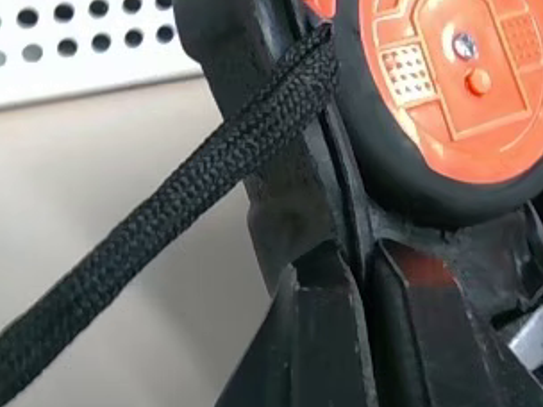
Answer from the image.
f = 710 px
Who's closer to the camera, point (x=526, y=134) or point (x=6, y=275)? point (x=526, y=134)
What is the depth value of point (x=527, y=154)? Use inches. 4.5 inches
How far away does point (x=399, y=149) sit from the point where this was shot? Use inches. 4.0 inches
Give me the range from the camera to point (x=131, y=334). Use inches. 7.8 inches
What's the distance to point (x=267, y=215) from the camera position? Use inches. 4.3 inches
